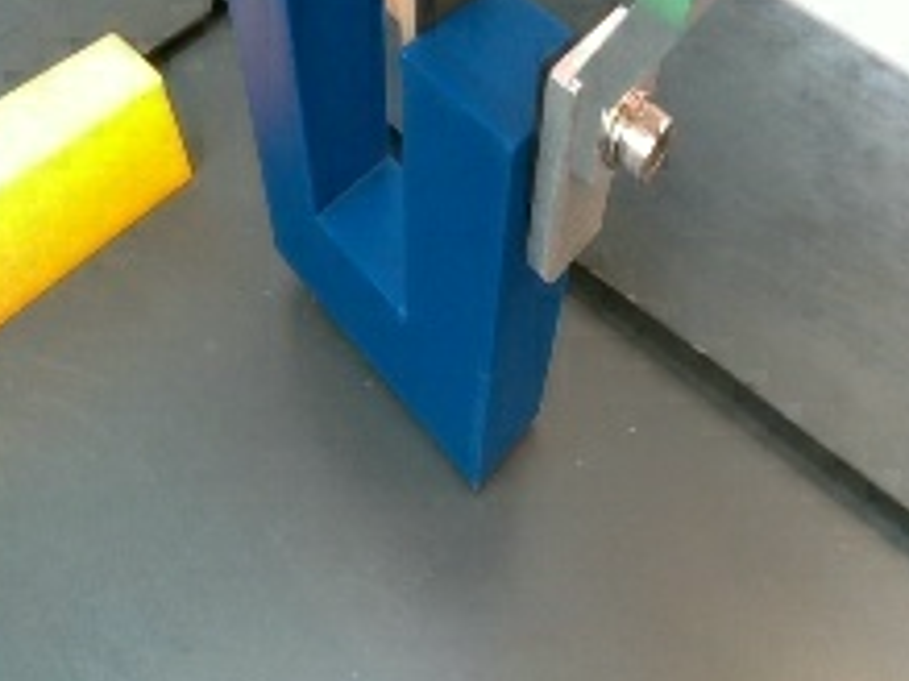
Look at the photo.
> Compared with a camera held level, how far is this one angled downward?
52°.
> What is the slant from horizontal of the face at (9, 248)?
90°.
